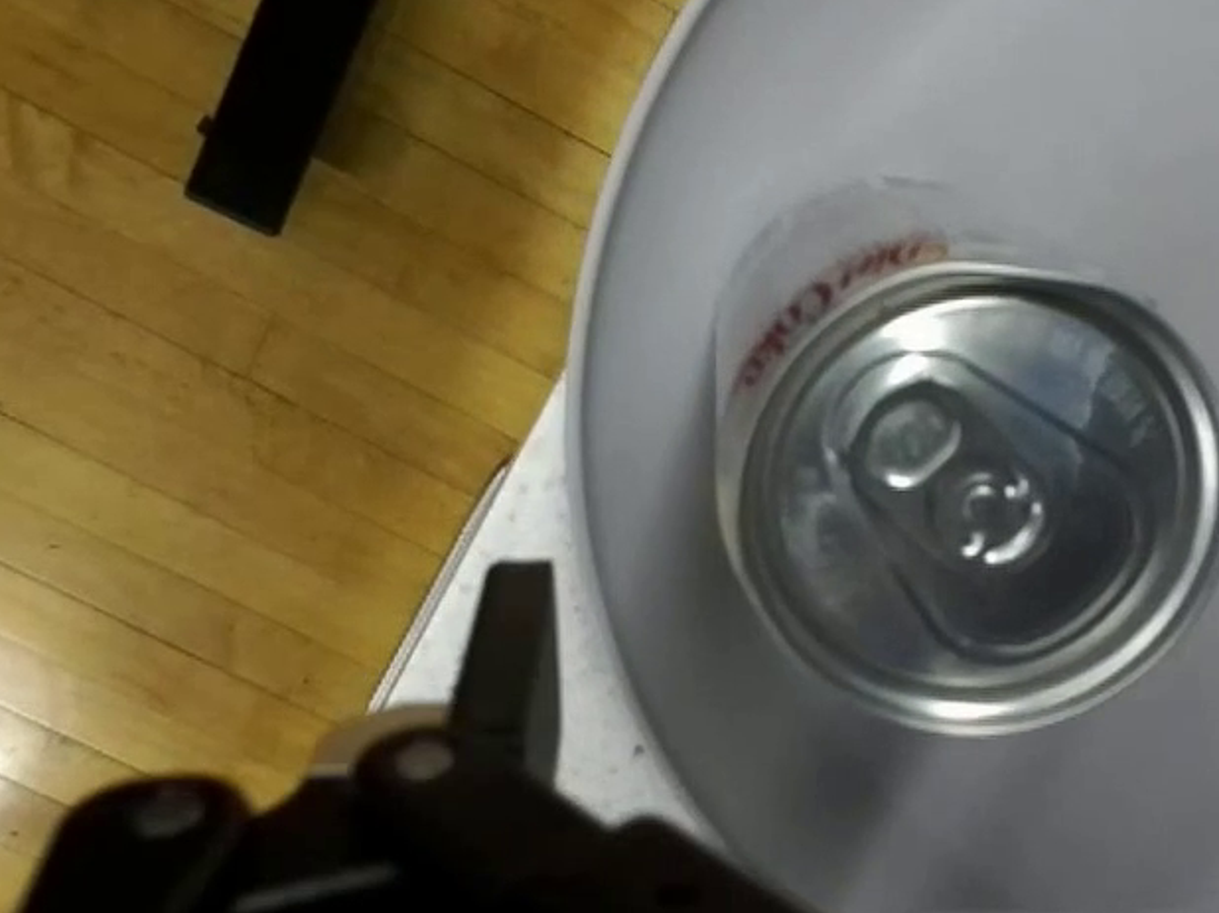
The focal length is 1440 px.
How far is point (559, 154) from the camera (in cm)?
109.3
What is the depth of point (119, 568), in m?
1.18
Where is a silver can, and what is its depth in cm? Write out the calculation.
Position in the image: (973, 460)
Edges: (830, 679), (1065, 270)
Size in pixels = sqrt((1065 - 830)^2 + (679 - 270)^2) = 472 px
Actual size ≈ 5.1 cm
Depth = focal length * actual size / size in pixels = 1440 * 5.1 / 472 = 15.6 cm
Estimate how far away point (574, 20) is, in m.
1.07
